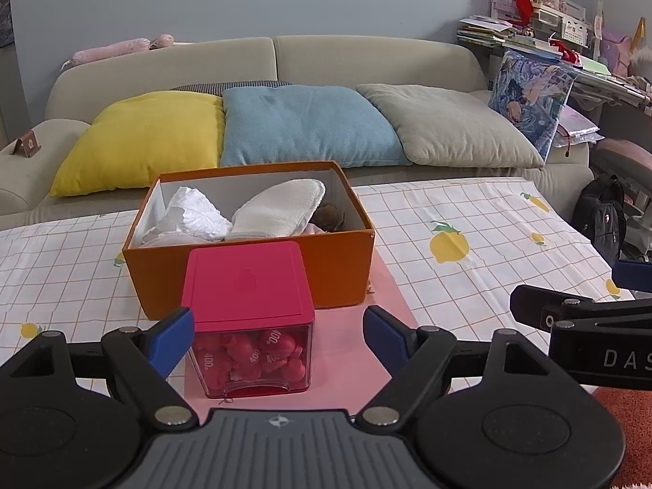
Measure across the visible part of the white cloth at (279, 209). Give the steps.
True span ≈ 12.3 cm
Edge pixels: (233, 215), (319, 204)
Span in the image = √((319 − 233)² + (215 − 204)²) = 87 px
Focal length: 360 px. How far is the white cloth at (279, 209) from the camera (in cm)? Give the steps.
Depth = focal length × true span / span in the image = 360 × 12.3 / 87 = 50.9 cm
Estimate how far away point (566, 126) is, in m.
0.848
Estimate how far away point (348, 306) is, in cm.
45.8
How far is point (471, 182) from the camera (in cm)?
72.8
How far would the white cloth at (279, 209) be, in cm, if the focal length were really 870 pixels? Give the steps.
Depth = focal length × true span / span in the image = 870 × 12.3 / 87 = 123.0 cm
